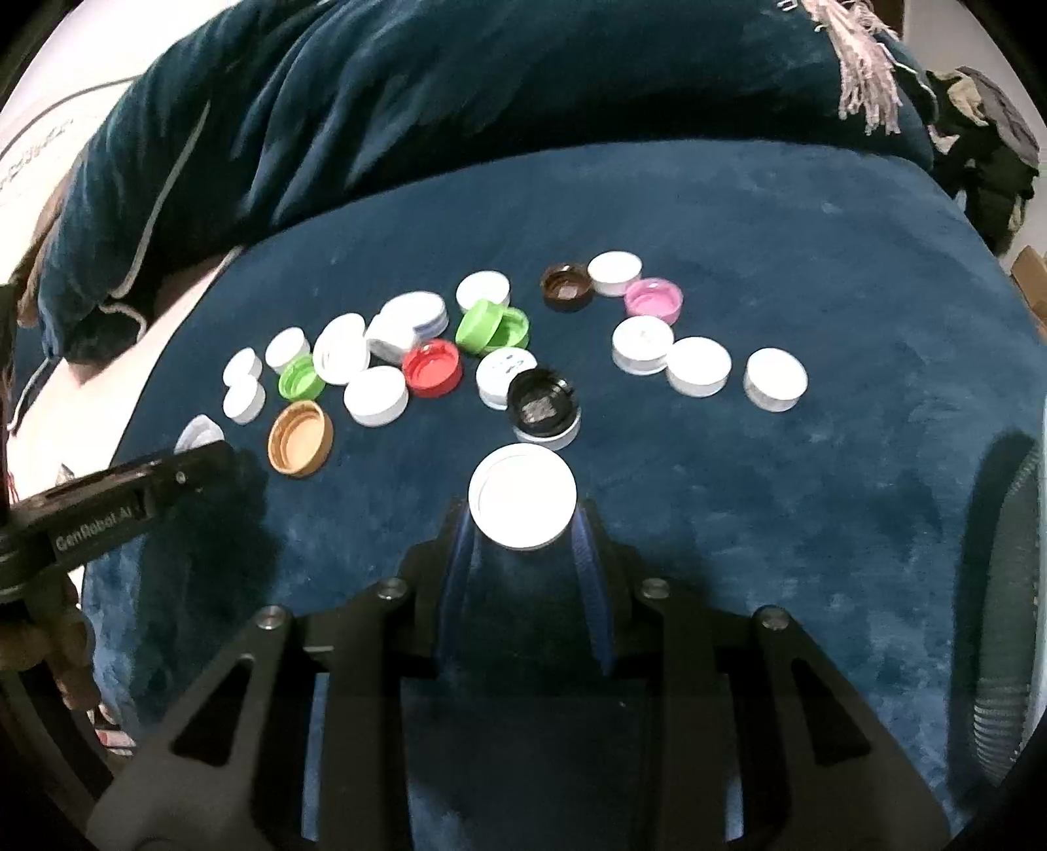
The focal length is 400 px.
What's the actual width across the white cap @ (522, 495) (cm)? 3.1 cm
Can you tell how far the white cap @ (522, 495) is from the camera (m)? 0.114 m
